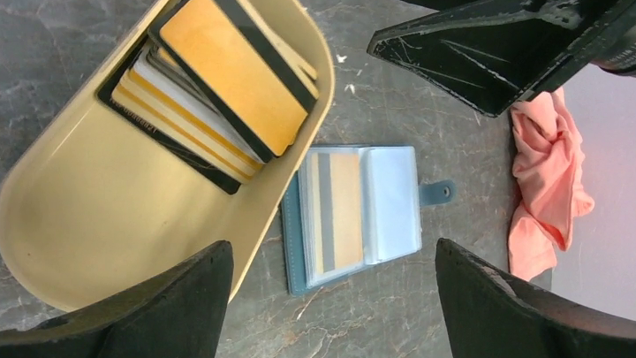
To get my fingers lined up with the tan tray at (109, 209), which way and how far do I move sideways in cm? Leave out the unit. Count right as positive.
-11.0

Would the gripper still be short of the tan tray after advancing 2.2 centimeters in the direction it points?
yes

